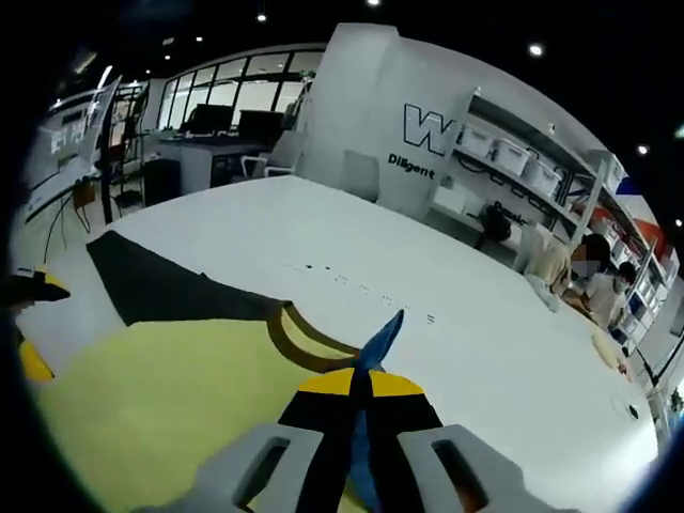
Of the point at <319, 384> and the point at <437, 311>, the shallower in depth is the point at <319, 384>.
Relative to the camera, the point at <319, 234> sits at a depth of 51cm.
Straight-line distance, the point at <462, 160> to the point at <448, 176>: 37cm.
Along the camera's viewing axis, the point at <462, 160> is 203cm out.
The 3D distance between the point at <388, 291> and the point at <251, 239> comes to 28cm.
